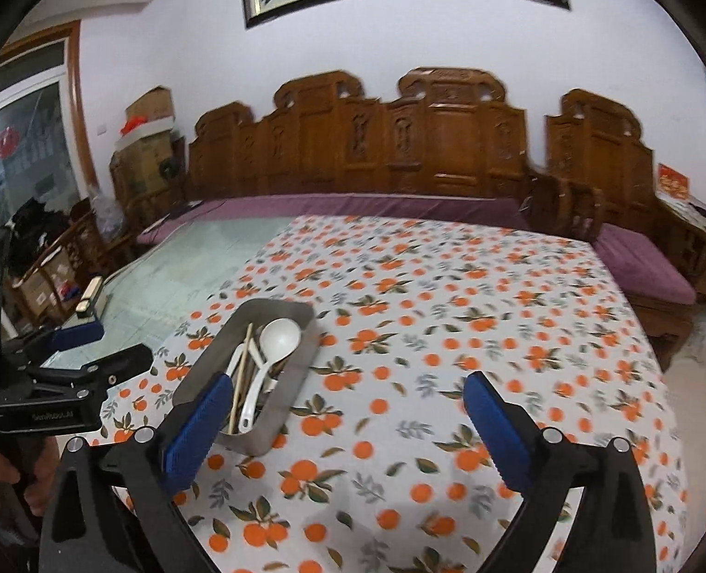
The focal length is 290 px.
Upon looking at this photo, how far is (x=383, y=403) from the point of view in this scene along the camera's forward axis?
304mm

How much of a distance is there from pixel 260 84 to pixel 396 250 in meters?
1.493

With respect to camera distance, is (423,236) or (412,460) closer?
(412,460)

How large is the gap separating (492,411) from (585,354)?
368 millimetres

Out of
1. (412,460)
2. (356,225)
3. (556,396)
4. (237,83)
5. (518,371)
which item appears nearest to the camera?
(412,460)

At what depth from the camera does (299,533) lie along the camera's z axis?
0.184 m

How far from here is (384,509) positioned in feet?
0.661

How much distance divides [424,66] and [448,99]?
217 millimetres

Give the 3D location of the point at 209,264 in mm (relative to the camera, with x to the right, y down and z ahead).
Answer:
(-364, -59, 656)

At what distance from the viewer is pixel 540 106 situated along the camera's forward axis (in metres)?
0.925

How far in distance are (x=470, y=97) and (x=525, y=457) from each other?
1.432 m

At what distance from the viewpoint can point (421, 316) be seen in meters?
0.421

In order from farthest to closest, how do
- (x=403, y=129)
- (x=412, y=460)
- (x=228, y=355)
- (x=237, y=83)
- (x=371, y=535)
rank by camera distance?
1. (x=237, y=83)
2. (x=403, y=129)
3. (x=228, y=355)
4. (x=412, y=460)
5. (x=371, y=535)

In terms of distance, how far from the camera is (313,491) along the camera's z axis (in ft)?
0.726

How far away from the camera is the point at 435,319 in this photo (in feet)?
1.349

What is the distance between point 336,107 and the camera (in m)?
1.261

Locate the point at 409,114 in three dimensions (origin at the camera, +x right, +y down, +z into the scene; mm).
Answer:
(270, -822, 1164)

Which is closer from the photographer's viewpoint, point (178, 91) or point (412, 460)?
point (412, 460)

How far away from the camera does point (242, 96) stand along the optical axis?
139.6cm

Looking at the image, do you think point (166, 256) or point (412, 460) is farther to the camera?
point (166, 256)

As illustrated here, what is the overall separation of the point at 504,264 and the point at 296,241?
48.1 cm

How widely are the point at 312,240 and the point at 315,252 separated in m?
0.065

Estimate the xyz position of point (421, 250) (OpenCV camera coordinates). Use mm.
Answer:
(145, -77, 590)
